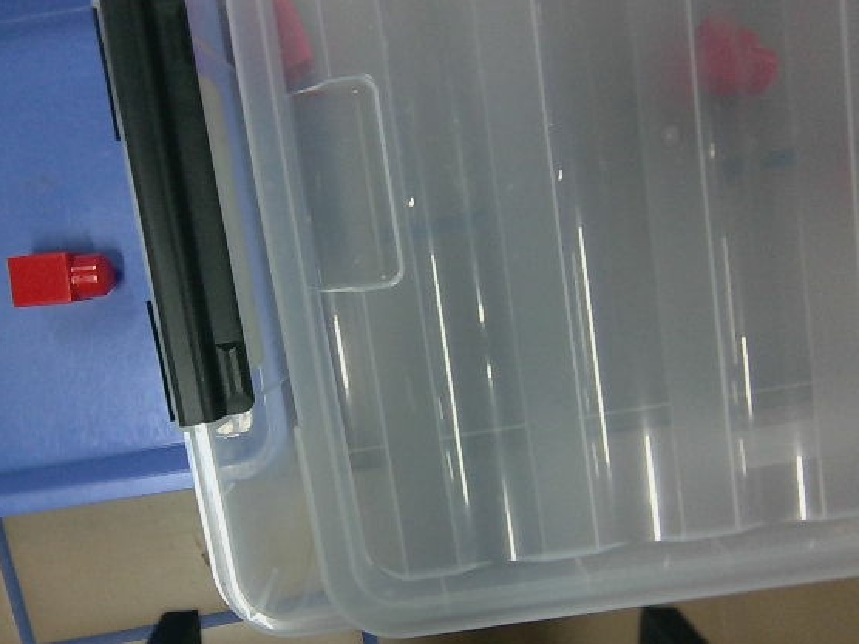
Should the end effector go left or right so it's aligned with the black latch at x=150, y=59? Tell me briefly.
It's left for the black latch.

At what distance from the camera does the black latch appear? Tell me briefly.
It's about 289 millimeters away.

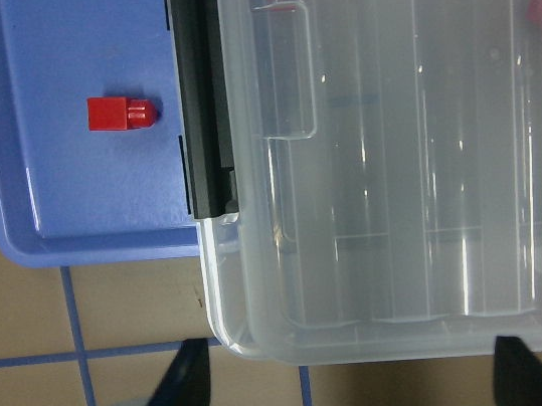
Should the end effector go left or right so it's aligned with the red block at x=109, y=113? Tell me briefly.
It's left for the red block at x=109, y=113.

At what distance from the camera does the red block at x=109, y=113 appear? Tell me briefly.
It's about 440 millimeters away.

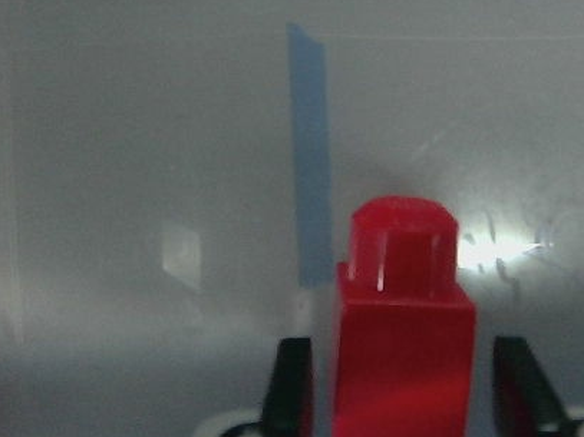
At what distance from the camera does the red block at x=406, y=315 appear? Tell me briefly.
It's about 153 millimeters away.

